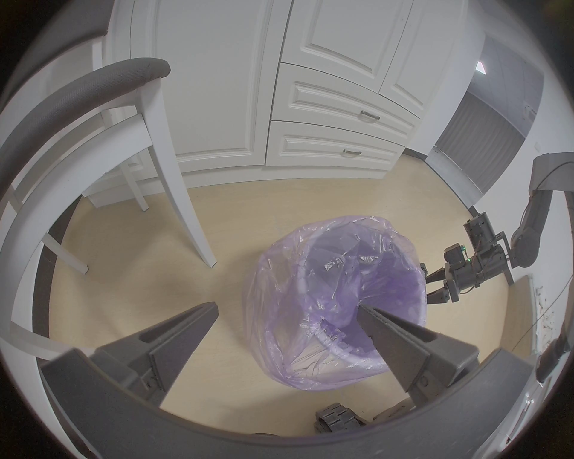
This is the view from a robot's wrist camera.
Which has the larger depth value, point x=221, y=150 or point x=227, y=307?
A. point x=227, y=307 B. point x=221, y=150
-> B. point x=221, y=150
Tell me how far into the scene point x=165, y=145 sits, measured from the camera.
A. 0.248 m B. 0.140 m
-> B. 0.140 m
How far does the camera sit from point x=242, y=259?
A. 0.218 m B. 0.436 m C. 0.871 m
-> B. 0.436 m
